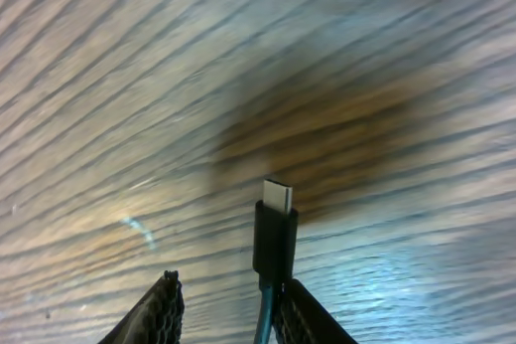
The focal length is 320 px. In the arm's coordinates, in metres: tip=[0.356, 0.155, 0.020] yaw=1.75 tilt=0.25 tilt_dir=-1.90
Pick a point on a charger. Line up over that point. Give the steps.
Charger: at (276, 234)
Going straight down, the gripper lands at: (249, 259)
Error right in the picture ~ 0.010 m
Error up in the picture ~ 0.015 m
Picture right, in the arm's axes = (cos(yaw), sin(yaw)) = (cos(1.75), sin(1.75)) = (-0.178, 0.984)
Picture up, in the arm's axes = (-sin(yaw), cos(yaw)) = (-0.984, -0.178)
Move = error right * picture right + error up * picture up = 0.010 * (-0.178, 0.984) + 0.015 * (-0.984, -0.178) = (-0.017, 0.007) m
Target = tip + move = (0.356, 0.155) + (-0.017, 0.007) = (0.339, 0.162) m
Length of the move = sqrt((-0.017)**2 + 0.007**2) = 0.018 m
Lined up before moving (within 0.02 m)? 0.018 < 0.02, so yes
